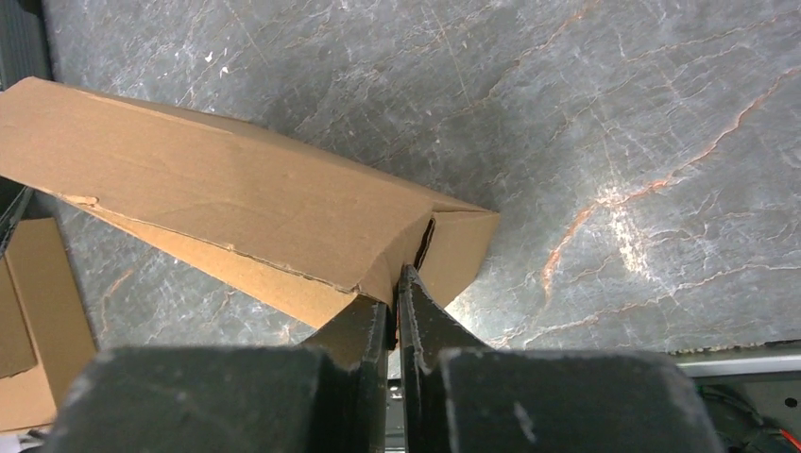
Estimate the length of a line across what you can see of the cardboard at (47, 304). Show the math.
Physical size ~ 25.6 cm
Edge pixels: (47, 219), (47, 423)
Size in the image = 423 - 219 = 204 px
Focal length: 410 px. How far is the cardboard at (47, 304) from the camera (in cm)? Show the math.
Distance = focal length * physical size / size in the image = 410 * 25.6 / 204 = 51.5 cm
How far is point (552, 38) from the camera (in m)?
0.29
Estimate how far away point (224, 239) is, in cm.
14.1
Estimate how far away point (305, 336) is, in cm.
40.8
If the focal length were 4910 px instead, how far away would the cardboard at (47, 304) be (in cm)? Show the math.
Distance = focal length * physical size / size in the image = 4910 * 25.6 / 204 = 616.2 cm
